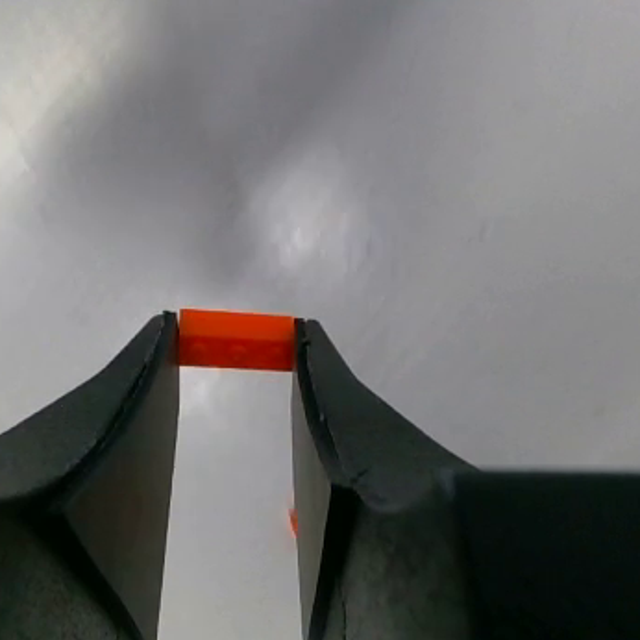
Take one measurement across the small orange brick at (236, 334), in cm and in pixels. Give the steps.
Physical size: about 1.1 cm
Endpoints: (235, 369), (238, 314)
Apparent size = sqrt((238 - 235)^2 + (369 - 314)^2) = 55 px
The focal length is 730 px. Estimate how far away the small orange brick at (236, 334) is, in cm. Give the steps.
Depth = focal length * physical size / apparent size = 730 * 1.1 / 55 = 14.6 cm
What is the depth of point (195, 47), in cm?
18.6
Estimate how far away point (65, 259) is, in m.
0.20
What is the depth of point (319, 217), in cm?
20.4
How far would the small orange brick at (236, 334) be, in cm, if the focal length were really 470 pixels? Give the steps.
Depth = focal length * physical size / apparent size = 470 * 1.1 / 55 = 9.4 cm
